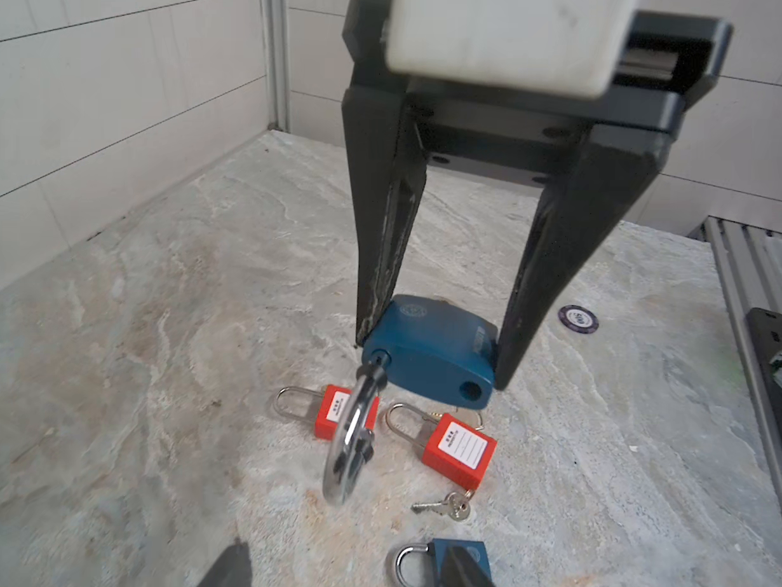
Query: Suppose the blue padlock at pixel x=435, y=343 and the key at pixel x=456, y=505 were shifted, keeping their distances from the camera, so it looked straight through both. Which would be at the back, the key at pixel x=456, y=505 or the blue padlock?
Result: the key
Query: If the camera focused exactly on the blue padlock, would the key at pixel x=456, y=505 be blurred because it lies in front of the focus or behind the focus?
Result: behind the focus
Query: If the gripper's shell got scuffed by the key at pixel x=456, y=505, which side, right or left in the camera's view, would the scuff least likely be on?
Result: left
